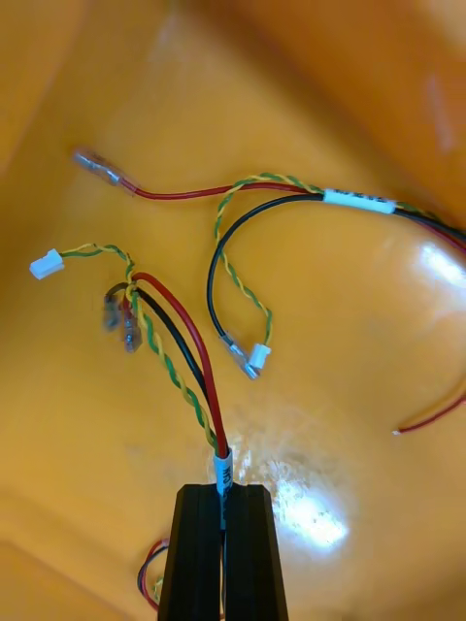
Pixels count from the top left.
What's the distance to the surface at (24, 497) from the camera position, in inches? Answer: approx. 7.7 inches
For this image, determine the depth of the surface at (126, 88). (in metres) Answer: approx. 0.122 metres
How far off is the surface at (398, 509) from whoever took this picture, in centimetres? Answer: approx. 17.5 centimetres
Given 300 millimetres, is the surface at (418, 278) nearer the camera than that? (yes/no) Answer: yes
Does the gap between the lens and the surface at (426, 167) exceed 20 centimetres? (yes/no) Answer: no
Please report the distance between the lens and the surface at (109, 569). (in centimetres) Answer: approx. 20.9 centimetres
